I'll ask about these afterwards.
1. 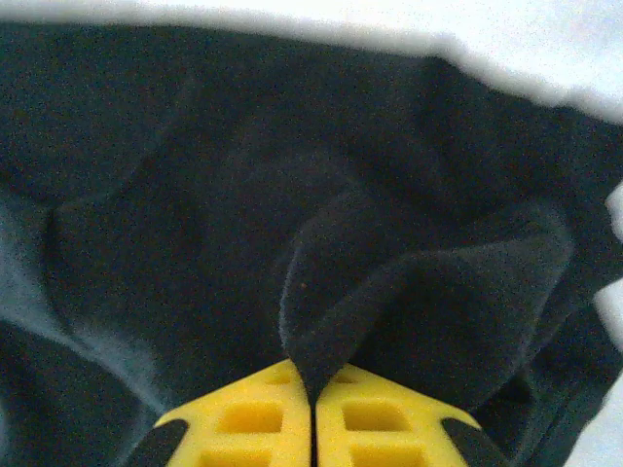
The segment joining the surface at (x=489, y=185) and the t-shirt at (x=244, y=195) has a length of 104 millimetres.
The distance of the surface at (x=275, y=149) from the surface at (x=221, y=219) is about 40 millimetres.
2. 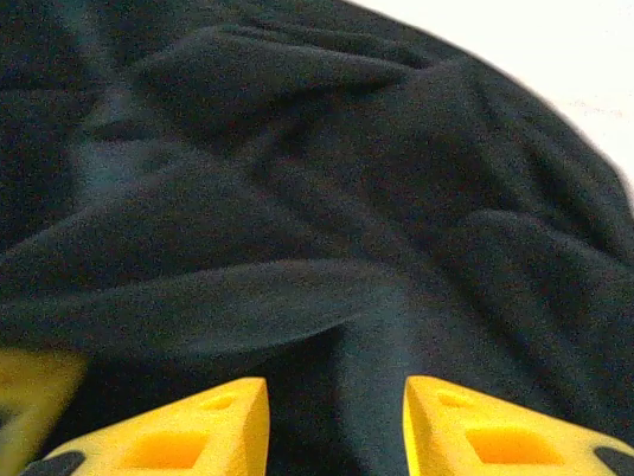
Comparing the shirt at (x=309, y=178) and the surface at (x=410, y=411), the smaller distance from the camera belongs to the surface at (x=410, y=411).
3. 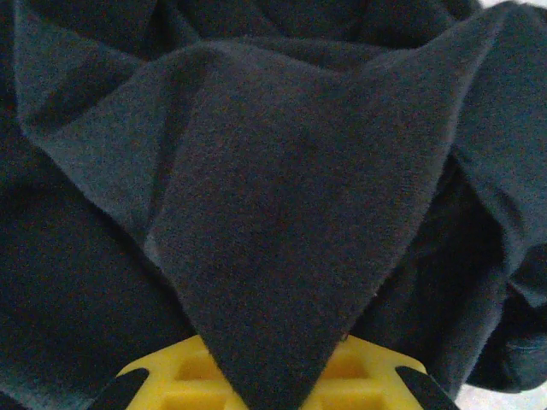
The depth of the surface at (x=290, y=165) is 73 millimetres.
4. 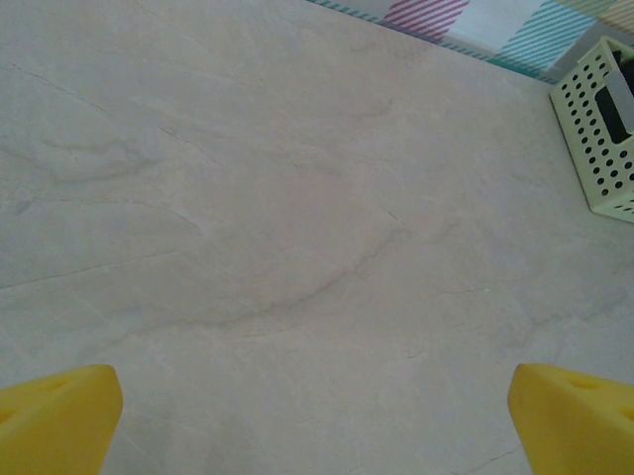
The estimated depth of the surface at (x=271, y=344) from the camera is 245 millimetres.
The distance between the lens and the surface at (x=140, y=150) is 268 millimetres.
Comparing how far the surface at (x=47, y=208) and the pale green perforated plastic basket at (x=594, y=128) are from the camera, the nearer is the surface at (x=47, y=208).
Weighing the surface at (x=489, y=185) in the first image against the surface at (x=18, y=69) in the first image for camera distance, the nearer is the surface at (x=489, y=185) in the first image.
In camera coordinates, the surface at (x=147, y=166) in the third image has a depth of 87 millimetres.
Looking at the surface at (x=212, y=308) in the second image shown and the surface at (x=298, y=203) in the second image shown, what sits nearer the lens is the surface at (x=212, y=308) in the second image shown.
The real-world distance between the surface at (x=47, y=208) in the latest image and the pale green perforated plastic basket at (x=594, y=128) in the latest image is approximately 541 millimetres.
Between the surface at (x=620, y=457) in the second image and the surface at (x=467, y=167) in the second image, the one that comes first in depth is the surface at (x=620, y=457) in the second image.
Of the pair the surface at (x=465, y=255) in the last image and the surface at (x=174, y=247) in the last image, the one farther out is the surface at (x=465, y=255) in the last image.
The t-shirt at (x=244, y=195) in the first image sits 169 millimetres from the camera.
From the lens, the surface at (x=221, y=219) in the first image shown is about 170 millimetres away.
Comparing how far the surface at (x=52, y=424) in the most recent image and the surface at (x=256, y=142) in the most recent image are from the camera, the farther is the surface at (x=256, y=142) in the most recent image.
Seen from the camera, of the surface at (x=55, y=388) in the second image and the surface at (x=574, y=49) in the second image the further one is the surface at (x=574, y=49) in the second image.
